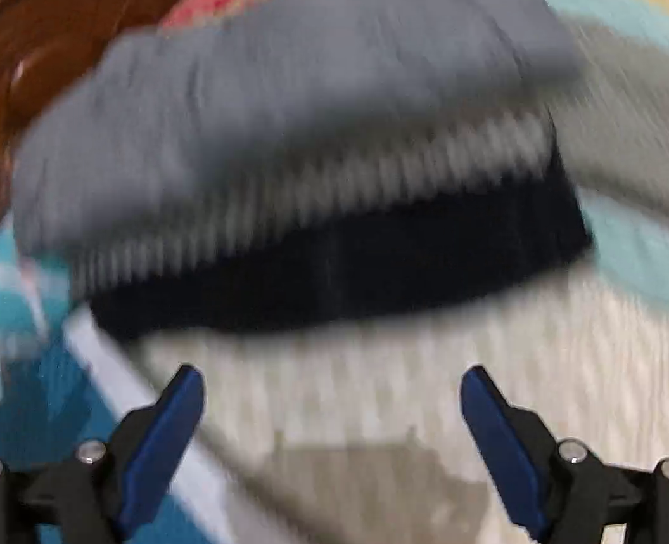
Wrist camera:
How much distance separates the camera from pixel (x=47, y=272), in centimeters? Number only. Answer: 36.4
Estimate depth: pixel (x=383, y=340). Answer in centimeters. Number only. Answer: 29.9
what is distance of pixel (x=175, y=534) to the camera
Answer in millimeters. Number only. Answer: 225
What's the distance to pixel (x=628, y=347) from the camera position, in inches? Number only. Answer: 9.2
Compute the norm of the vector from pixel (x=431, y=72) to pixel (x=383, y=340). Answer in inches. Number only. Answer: 7.7
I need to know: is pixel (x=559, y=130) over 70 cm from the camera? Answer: no
